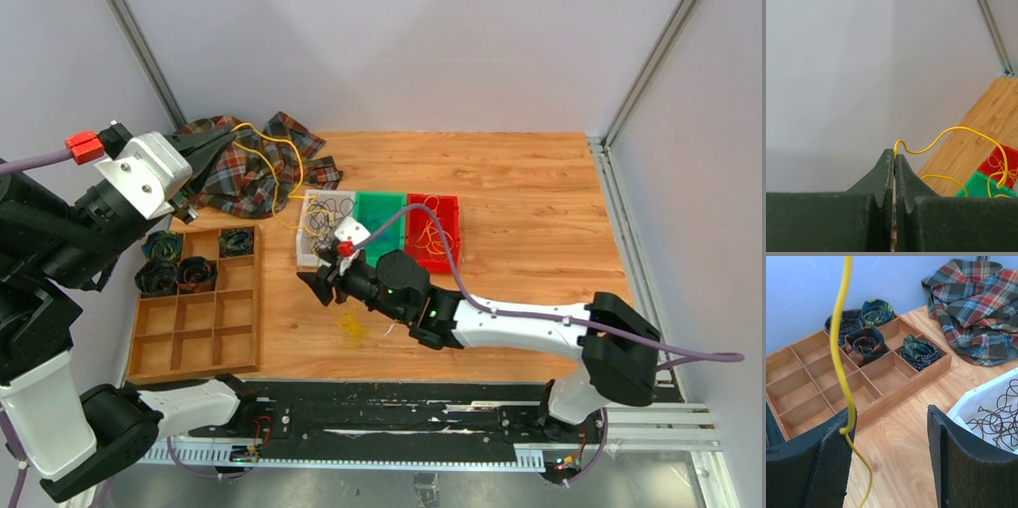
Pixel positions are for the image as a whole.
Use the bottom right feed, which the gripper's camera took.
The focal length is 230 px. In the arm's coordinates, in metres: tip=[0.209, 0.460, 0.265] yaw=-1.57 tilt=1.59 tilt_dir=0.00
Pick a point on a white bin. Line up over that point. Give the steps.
White bin: at (985, 390)
Spot straight below the gripper: (902, 504)
Gap right in the image ≈ 0.140 m
Gap up in the image ≈ 0.152 m
Image right, in the arm's axes = (cos(yaw), sin(yaw)) = (cos(-1.57), sin(-1.57)) = (0.001, -1.000)
Image up, in the arm's axes = (-sin(yaw), cos(yaw)) = (1.000, 0.001)
Move = gap right × image right + gap up × image up = 0.140 × (0.001, -1.000) + 0.152 × (1.000, 0.001) = (0.152, -0.140) m
Goal = tip + move = (0.209, 0.460) + (0.152, -0.140) = (0.361, 0.320) m
Length of the move = √(0.152² + (-0.140)²) = 0.207 m
Lined up to begin with (within 0.02 m)? 0.207 ≥ 0.02, so no
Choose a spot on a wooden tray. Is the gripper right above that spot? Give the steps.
Wooden tray: at (917, 382)
Spot straight below the gripper: (902, 504)
Gap right in the image ≈ 0.030 m
Gap up in the image ≈ 0.208 m
Image right, in the arm's axes = (cos(yaw), sin(yaw)) = (cos(-1.57), sin(-1.57)) = (0.001, -1.000)
Image up, in the arm's axes = (-sin(yaw), cos(yaw)) = (1.000, 0.001)
Move = gap right × image right + gap up × image up = 0.030 × (0.001, -1.000) + 0.208 × (1.000, 0.001) = (0.208, -0.030) m
Goal = tip + move = (0.209, 0.460) + (0.208, -0.030) = (0.417, 0.430) m
Length of the move = √(0.208² + (-0.030)²) = 0.210 m
Lined up (within 0.02 m)? 0.210 ≥ 0.02, so no
